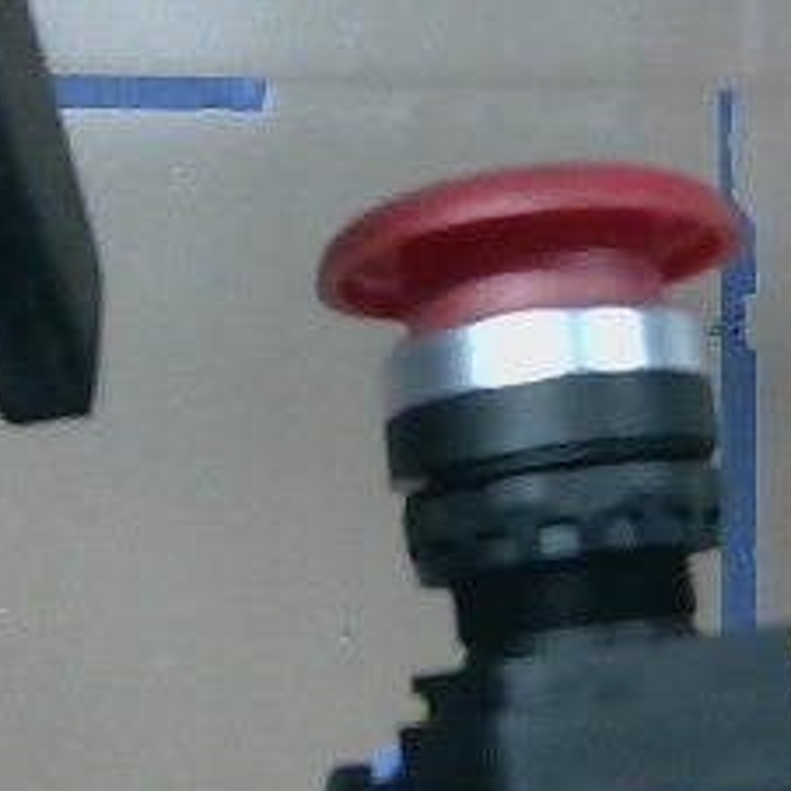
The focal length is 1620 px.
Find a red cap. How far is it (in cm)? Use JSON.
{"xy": [565, 236], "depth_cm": 15.5}
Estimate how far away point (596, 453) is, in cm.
14.8
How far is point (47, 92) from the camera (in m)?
0.14
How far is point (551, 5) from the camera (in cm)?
47.4
